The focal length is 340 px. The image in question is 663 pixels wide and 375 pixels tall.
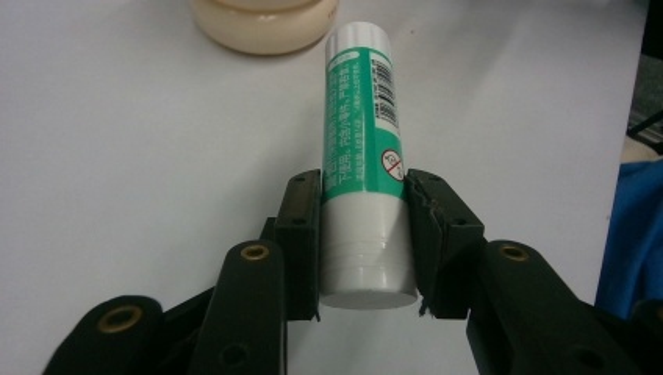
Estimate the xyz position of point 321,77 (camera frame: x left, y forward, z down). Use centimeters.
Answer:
(0.7, 22.8, -7.4)

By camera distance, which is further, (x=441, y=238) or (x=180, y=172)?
(x=180, y=172)

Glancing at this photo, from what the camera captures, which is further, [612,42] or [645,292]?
[612,42]

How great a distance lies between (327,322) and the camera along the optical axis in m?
0.153

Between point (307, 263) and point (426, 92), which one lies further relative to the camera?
point (426, 92)

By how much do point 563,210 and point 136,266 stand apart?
0.229 m

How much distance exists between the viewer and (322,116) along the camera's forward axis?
212 mm

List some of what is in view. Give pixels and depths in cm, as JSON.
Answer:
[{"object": "glue stick", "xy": [363, 149], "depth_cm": 8.6}]

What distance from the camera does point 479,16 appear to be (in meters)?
0.279

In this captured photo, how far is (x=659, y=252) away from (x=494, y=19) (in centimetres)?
20.3

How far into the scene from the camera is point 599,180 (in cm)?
20.7

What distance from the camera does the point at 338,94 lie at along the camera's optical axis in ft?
0.320

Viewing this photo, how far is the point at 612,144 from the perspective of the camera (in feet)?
0.731

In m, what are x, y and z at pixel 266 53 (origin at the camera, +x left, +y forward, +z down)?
(0.043, 0.228, -0.090)

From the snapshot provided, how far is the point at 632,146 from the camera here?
12.26 inches

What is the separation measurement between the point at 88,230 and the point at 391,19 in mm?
248

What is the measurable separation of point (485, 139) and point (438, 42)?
3.62 inches

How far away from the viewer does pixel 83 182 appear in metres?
0.176
